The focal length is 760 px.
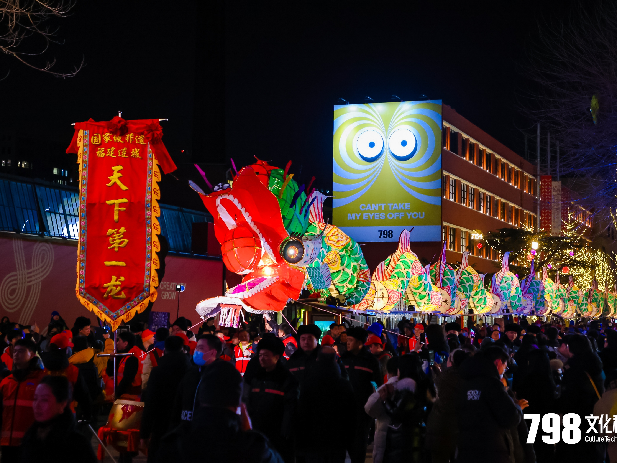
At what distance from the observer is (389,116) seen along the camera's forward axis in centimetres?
3916

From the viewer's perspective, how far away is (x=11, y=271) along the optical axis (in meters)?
22.8

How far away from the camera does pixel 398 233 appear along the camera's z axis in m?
39.5

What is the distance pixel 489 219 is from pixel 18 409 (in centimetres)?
5006

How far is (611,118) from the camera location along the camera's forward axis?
18.5 meters

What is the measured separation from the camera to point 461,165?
154ft

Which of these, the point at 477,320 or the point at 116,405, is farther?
the point at 477,320

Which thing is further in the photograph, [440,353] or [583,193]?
[583,193]

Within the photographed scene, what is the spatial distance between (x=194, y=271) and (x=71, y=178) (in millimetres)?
10483

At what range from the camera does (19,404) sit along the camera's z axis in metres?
6.34

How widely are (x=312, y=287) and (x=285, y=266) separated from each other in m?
3.44

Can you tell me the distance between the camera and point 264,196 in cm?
1362

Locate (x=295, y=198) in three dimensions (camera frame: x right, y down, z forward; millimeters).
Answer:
(-254, -635, 14698)

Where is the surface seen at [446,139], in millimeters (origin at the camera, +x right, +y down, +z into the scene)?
(8019, -5371, 44064)

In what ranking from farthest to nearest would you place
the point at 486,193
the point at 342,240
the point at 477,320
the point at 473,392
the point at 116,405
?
the point at 486,193, the point at 477,320, the point at 342,240, the point at 116,405, the point at 473,392

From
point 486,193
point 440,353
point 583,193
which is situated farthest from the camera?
point 486,193

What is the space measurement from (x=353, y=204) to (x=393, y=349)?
28.8 m

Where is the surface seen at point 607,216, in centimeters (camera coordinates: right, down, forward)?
(952, -46, 2402)

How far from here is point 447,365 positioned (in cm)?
973

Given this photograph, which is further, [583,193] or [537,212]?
[537,212]

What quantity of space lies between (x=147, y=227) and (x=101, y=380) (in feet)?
9.62

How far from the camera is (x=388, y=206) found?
3941 cm

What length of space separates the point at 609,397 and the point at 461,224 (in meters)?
41.6
